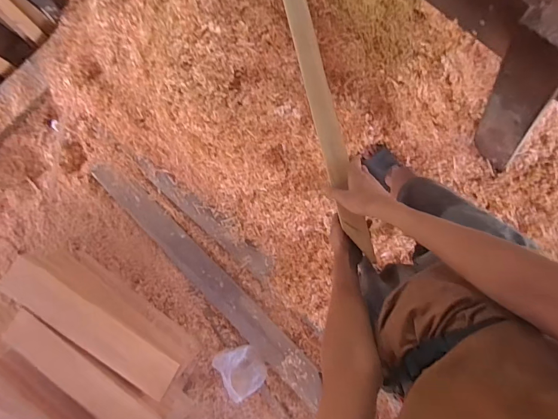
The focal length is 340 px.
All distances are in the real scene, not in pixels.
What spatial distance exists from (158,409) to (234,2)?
1.590 meters

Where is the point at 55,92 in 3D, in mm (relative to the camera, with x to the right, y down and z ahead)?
(-1070, -561, 1650)

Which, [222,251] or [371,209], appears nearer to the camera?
[371,209]

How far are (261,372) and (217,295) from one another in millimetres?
377

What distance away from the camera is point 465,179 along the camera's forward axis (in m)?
1.297

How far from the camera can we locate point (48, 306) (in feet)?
4.618

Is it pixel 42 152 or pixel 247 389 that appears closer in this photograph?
pixel 247 389

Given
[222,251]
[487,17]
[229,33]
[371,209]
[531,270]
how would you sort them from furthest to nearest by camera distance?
[222,251], [229,33], [487,17], [371,209], [531,270]

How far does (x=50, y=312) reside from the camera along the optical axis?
1.409m

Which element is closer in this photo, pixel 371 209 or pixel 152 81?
pixel 371 209

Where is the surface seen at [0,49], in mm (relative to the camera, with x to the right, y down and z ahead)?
(-1343, -770, 1661)

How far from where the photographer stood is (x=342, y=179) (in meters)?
0.661

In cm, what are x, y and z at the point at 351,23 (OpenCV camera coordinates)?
(26.9, -68.8, 126.1)

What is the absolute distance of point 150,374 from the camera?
4.471 feet

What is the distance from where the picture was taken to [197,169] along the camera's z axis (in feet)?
4.771

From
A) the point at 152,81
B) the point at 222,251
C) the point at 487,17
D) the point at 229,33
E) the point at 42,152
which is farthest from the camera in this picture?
the point at 42,152

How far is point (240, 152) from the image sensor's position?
4.283ft

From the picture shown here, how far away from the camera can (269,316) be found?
58.90 inches

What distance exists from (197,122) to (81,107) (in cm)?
70.6

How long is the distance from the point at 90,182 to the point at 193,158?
0.587 metres

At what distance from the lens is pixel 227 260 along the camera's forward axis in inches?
59.80

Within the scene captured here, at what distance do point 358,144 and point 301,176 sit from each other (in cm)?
25.5

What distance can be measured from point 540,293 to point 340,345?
0.812 ft
